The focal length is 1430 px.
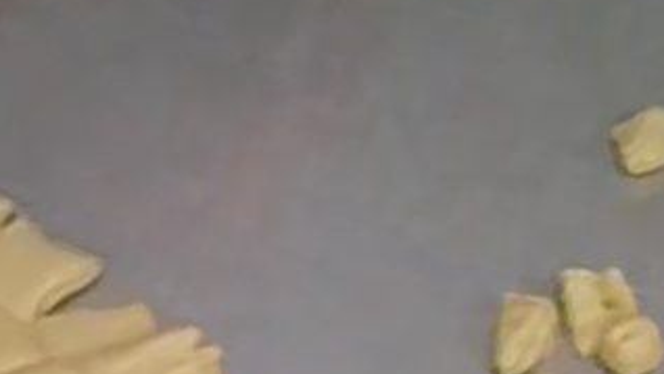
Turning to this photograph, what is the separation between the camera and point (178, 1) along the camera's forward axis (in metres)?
0.768

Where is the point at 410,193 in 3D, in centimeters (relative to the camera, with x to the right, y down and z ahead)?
(3.7, 0.3, 68.3)

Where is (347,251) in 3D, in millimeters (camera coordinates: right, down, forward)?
(7, 30, 657)

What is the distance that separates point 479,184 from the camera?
2.256 ft

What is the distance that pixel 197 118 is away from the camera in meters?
0.711

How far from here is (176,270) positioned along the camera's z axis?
25.29 inches

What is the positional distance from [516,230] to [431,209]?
4.2 cm

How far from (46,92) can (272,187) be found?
13.4 centimetres

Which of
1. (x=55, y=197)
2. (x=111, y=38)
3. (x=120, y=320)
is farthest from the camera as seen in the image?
(x=111, y=38)

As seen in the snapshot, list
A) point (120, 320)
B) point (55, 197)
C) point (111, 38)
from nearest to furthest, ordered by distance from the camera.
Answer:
point (120, 320), point (55, 197), point (111, 38)

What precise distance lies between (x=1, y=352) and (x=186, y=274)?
8.6 centimetres

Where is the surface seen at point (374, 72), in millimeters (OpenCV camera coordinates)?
(22, -59, 728)

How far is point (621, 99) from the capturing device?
2.366ft

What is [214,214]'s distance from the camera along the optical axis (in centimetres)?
66.4

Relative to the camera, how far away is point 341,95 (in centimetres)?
71.9

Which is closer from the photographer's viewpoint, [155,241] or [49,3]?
[155,241]

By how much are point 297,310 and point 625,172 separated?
0.590ft

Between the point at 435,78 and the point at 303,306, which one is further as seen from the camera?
the point at 435,78

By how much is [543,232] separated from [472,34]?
0.436 ft

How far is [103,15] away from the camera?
2.509 ft

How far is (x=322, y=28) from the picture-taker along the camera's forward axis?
2.458 feet

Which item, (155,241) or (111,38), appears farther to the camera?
(111,38)

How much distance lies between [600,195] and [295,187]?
14.7cm
